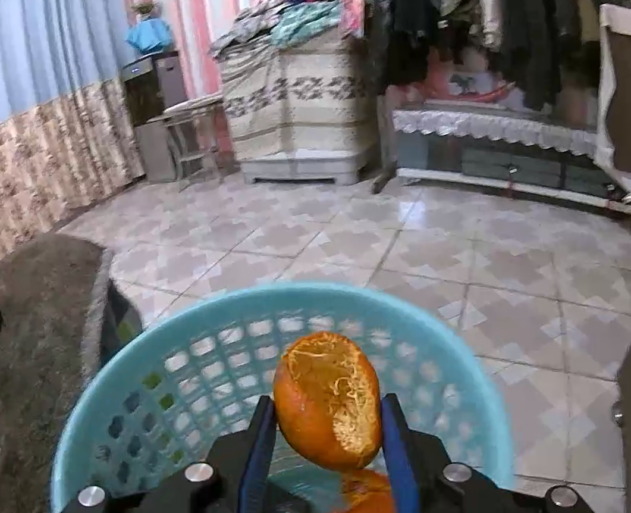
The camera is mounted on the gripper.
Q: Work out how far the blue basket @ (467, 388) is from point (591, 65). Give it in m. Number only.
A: 1.856
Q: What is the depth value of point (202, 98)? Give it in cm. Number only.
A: 236.3
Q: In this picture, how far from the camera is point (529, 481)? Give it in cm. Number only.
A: 50.3
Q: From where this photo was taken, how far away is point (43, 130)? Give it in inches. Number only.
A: 78.3
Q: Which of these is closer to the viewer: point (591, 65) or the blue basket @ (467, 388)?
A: blue basket @ (467, 388)
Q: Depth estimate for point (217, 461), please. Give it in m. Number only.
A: 0.076
